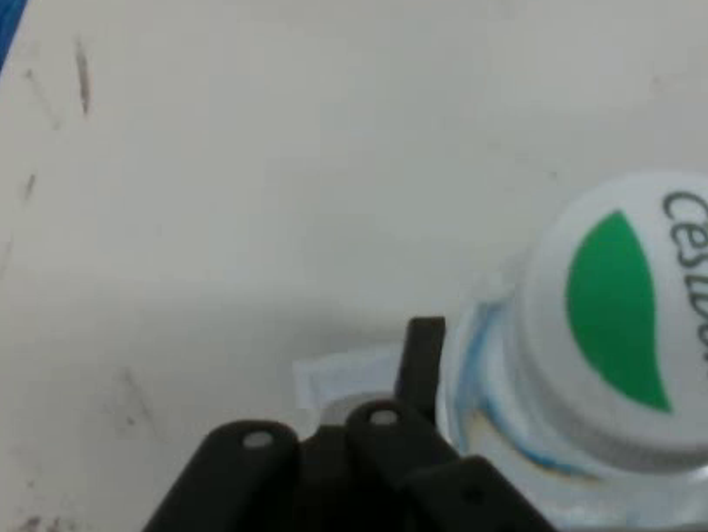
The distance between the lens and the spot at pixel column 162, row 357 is 37.4 cm.
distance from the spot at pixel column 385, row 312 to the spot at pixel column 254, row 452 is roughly 23.4 cm
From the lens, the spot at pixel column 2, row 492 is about 36.6 cm away.
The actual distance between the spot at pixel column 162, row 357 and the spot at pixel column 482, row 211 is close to 12.4 cm.
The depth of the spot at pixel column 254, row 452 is 13.6 cm.
